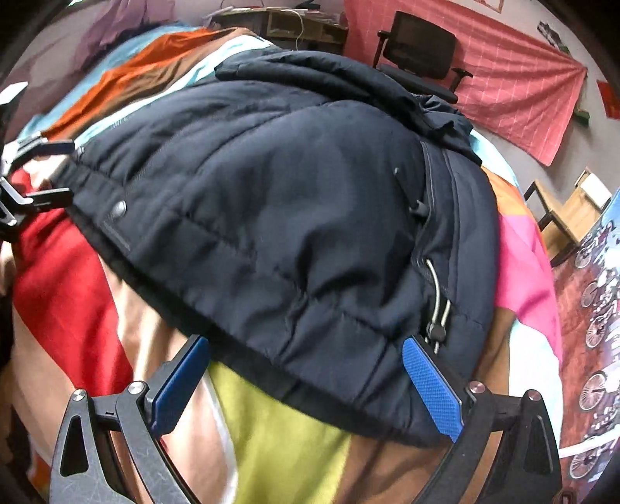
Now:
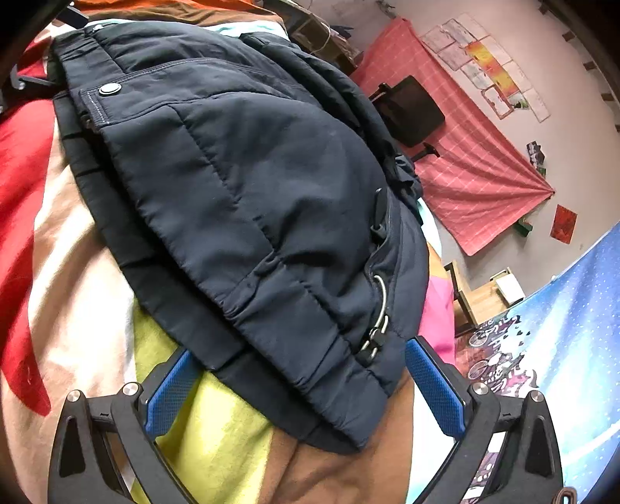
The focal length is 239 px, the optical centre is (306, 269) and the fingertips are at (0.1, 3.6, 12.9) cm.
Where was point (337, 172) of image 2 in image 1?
[338, 182]
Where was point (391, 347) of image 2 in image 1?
[458, 335]
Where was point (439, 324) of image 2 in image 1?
[528, 273]
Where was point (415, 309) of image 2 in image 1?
[483, 279]
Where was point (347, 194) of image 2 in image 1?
[356, 200]
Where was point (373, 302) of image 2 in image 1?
[423, 297]
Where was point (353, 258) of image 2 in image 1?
[385, 263]
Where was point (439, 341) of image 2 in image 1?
[528, 294]
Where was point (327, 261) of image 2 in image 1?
[357, 279]
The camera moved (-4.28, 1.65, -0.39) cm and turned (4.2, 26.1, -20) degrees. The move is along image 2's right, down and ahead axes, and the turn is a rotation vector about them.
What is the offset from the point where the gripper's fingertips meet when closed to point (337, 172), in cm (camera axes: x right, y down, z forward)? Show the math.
Same point in image 1: (338, 182)
Lens distortion: small
Corrected for the turn = (338, 182) rotated by (-4.2, -26.1, 20) degrees = (255, 197)
Parallax in x = 255 - 337 = -82 px
Pixels from centre = 255 - 306 = -51 px
Depth = (focal length * move right - pixels from centre * move ahead) / parallax = (239 * (-4.28) - (-51) * (-0.39)) / (-82) = (-1022.92 - 19.89) / (-82) = -1042.81 / (-82) = 12.7 cm
Right of the camera: about 1.8 cm
Down from the camera: about -5.5 cm
From the fingertips = (right, down, depth) - fingertips = (1.8, -5.5, 12.7) - (0.1, 3.6, 12.9) = (1.7, -9.1, -0.2) cm
Between the fingers? no
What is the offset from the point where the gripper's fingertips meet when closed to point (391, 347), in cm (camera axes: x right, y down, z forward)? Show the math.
Same point in image 1: (458, 335)
Lens distortion: too large to triangulate
Depth: about 14.9 cm
Right of the camera: about 5.8 cm
Down from the camera: about 5.3 cm
From the fingertips = (right, down, depth) - fingertips = (5.8, 5.3, 14.9) - (0.1, 3.6, 12.9) = (5.7, 1.7, 2.0) cm
Between the fingers? no
